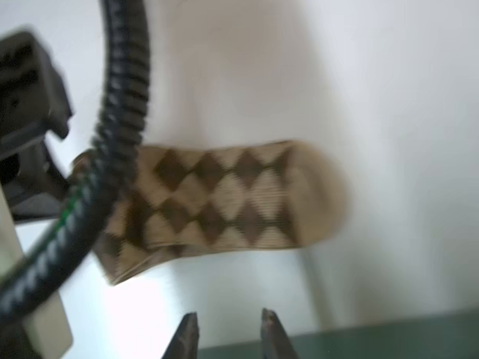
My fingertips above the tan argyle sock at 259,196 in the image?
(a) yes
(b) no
(b) no
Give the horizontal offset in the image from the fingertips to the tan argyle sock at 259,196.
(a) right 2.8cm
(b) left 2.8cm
(a) right 2.8cm
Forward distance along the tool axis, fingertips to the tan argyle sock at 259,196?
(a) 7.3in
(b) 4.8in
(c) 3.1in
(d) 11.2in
(b) 4.8in
